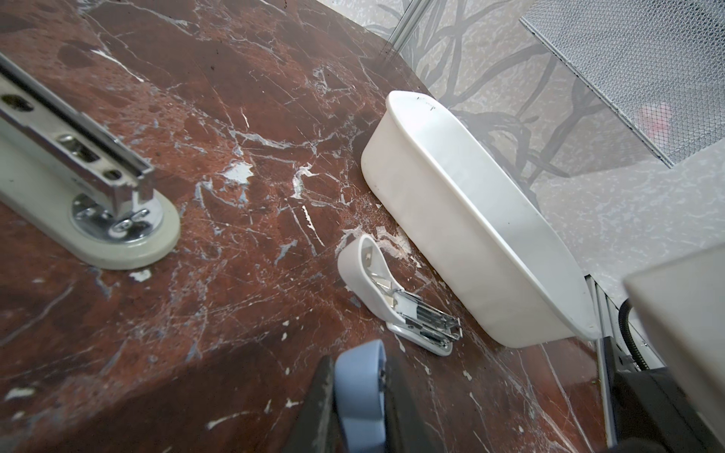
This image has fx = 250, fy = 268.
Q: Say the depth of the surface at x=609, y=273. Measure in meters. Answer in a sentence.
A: The z-distance from the camera to the surface at x=609, y=273 is 0.544 meters.
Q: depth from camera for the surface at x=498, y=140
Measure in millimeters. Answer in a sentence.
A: The z-distance from the camera to the surface at x=498, y=140 is 624 millimeters.
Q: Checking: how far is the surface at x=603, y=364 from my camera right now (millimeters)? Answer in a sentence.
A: Measured from the camera, the surface at x=603, y=364 is 331 millimeters away.
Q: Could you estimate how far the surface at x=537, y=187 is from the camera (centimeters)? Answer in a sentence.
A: The distance between the lens and the surface at x=537, y=187 is 59.1 centimeters.
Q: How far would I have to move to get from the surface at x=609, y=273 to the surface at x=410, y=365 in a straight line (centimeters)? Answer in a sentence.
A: Between the surface at x=609, y=273 and the surface at x=410, y=365, the distance is 63.0 centimeters.
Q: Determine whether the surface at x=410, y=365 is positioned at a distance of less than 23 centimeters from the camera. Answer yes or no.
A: yes
